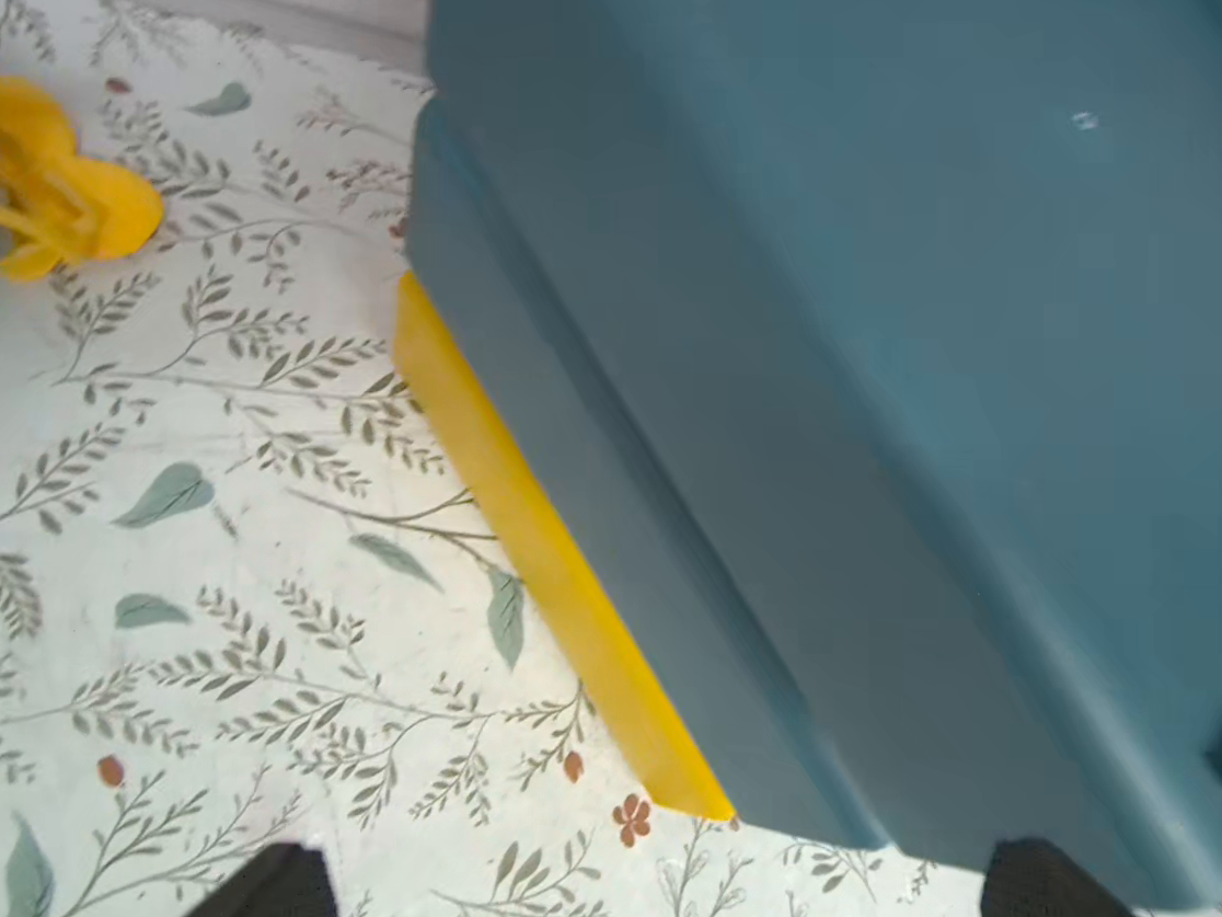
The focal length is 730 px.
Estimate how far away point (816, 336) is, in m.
0.116
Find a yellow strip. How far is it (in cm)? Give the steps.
Position in the image: (652, 736)
Opposite edges: (398, 313), (699, 815)
Span in pixels = √((699 - 398)² + (815 - 313)²) = 585 px
Actual span ≈ 19.8 cm
Distance from the camera = focal length · actual span / span in pixels = 730 · 19.8 / 585 = 24.7 cm
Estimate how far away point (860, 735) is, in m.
0.155
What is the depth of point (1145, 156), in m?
0.161
